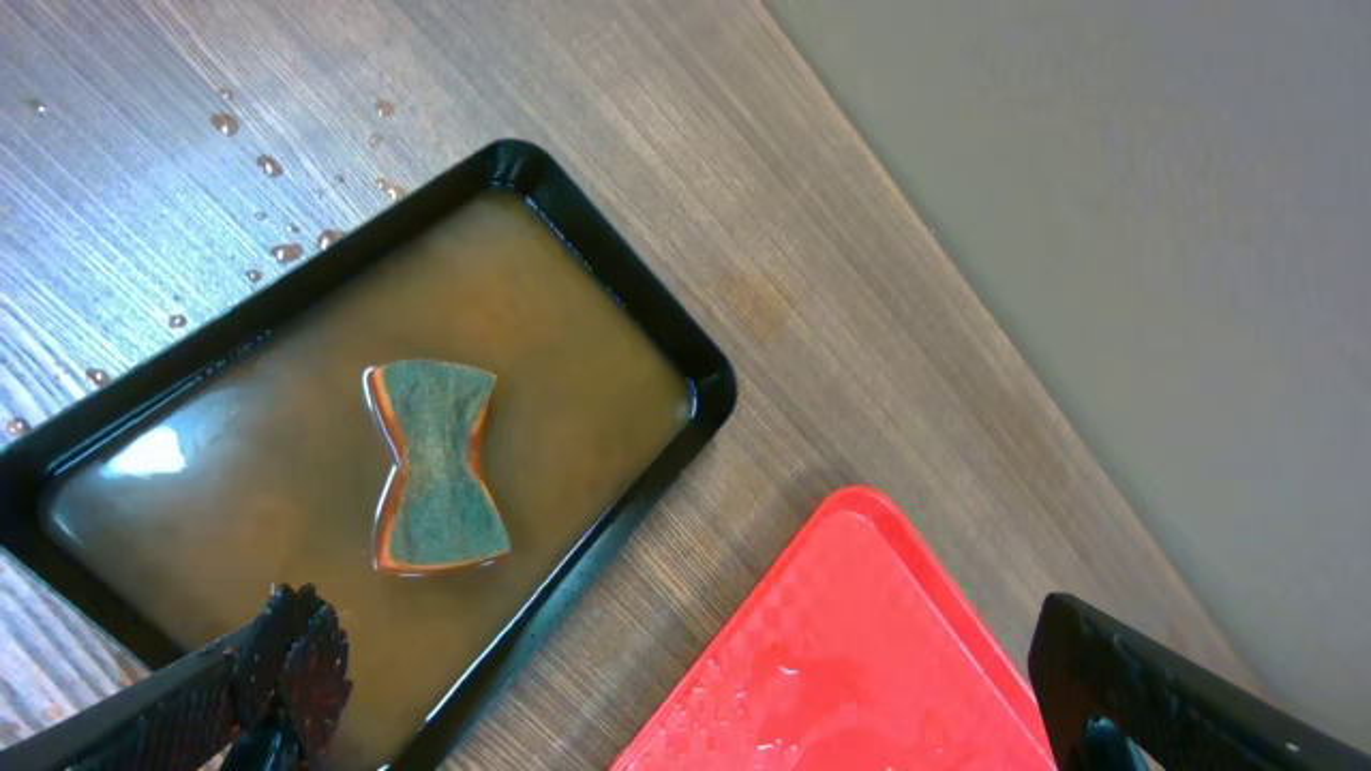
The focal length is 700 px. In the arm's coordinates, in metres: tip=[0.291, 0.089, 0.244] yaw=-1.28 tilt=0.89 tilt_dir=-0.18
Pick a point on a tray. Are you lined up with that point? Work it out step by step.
Tray: at (510, 168)
Spot straight below the gripper: (402, 612)
Error right in the picture ≈ 0.024 m
Error up in the picture ≈ 0.227 m
Picture right, in the arm's axes = (cos(yaw), sin(yaw)) = (cos(-1.28), sin(-1.28)) = (0.287, -0.958)
Picture up, in the arm's axes = (-sin(yaw), cos(yaw)) = (0.958, 0.287)
Move = error right · picture right + error up · picture up = 0.024 · (0.287, -0.958) + 0.227 · (0.958, 0.287) = (0.224, 0.042) m
New position = tip + move = (0.291, 0.089) + (0.224, 0.042) = (0.515, 0.131) m
Length of the move = √(0.224² + 0.042²) = 0.228 m
Lined up (within 0.02 m)? 0.228 ≥ 0.02, so no
